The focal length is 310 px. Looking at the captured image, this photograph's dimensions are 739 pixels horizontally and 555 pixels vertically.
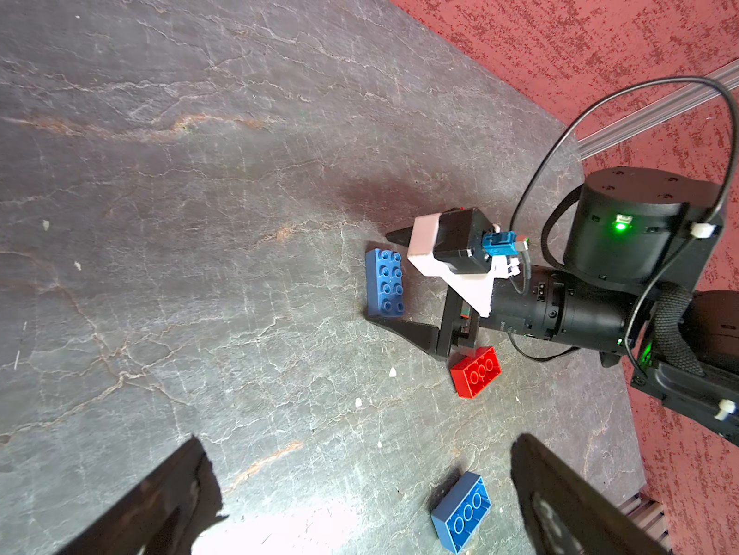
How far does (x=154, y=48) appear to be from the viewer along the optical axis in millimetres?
244

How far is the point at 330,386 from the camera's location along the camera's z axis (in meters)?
0.277

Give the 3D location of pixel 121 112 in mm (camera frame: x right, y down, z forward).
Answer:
(-183, -114, 223)

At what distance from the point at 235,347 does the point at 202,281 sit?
53mm

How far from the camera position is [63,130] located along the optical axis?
7.93 inches

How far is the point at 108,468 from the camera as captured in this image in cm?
18.4

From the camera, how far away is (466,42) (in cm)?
51.6

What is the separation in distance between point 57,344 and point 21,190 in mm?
92

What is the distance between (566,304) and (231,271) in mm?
263

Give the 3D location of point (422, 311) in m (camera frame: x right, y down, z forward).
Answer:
(0.060, 0.036, 0.360)

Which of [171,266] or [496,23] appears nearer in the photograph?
[171,266]

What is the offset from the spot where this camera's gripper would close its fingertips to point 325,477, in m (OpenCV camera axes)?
(-0.034, 0.106, 0.164)

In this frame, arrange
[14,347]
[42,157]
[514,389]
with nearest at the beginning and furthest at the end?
[14,347], [42,157], [514,389]

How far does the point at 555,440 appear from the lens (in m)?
0.464

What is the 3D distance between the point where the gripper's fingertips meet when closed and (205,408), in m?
0.173

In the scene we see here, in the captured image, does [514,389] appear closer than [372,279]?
No

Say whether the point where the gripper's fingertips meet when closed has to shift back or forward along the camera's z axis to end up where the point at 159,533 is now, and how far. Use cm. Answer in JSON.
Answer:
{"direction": "back", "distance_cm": 2.1}

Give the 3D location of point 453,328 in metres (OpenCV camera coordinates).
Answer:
(0.068, 0.039, 0.256)

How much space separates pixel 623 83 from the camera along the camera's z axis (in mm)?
611

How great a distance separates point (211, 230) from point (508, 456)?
0.417 m

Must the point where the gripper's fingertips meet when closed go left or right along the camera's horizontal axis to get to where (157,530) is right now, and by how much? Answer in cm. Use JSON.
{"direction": "left", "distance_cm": 4.7}

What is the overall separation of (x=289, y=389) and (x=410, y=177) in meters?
0.272

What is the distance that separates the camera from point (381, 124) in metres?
0.380

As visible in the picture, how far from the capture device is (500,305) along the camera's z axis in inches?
10.10

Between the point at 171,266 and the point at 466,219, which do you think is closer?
the point at 466,219

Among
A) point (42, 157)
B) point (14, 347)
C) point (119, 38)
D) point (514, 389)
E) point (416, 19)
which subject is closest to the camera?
point (14, 347)

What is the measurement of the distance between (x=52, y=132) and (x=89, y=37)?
0.079 meters
